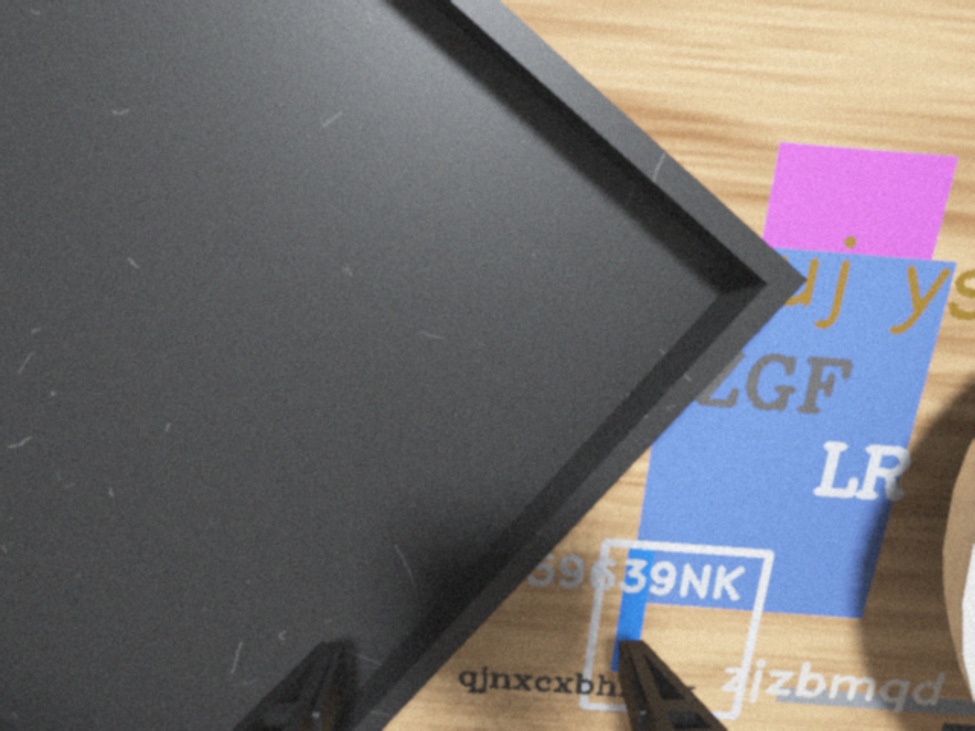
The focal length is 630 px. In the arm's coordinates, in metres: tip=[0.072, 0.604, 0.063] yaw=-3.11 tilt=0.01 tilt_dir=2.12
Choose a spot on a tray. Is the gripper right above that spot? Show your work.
Tray: pixel (319, 340)
Going straight down, the gripper lands at: (482, 614)
Error right in the image: about -0.031 m
Error up in the image: about 0.066 m
Image right, in the arm's axes = (cos(yaw), sin(yaw)) = (cos(-3.11), sin(-3.11)) = (-1.000, -0.032)
Image up, in the arm's axes = (-sin(yaw), cos(yaw)) = (0.032, -1.000)
Move = error right * image right + error up * image up = -0.031 * (-1.000, -0.032) + 0.066 * (0.032, -1.000) = (0.033, -0.065) m
Target = tip + move = (0.072, 0.604) + (0.033, -0.065) = (0.105, 0.539) m
Length of the move = sqrt(0.033^2 + (-0.065)^2) = 0.073 m
Lined up (within 0.02 m)? 0.073 >= 0.02, so no
